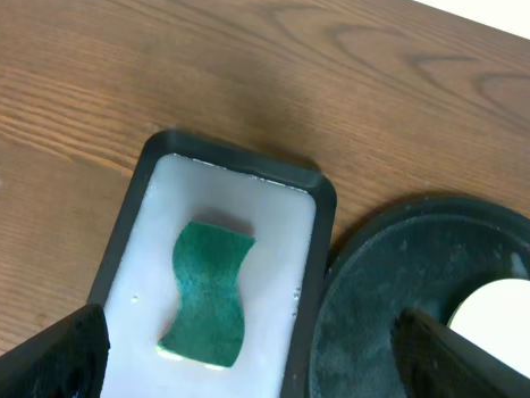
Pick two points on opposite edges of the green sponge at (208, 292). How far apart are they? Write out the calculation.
Real size ≈ 11.3 cm
Opposite edges: (198, 360), (219, 227)
Size in pixels = √((219 - 198)² + (360 - 227)²) = 135 px
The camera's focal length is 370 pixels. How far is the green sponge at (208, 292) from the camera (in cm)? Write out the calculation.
Depth = focal length × real size / size in pixels = 370 × 11.3 / 135 = 31.0 cm
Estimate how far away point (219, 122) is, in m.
0.400
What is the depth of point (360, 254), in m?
0.373
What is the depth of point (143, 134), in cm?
38.2
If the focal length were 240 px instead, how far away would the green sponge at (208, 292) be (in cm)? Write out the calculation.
Depth = focal length × real size / size in pixels = 240 × 11.3 / 135 = 20.1 cm
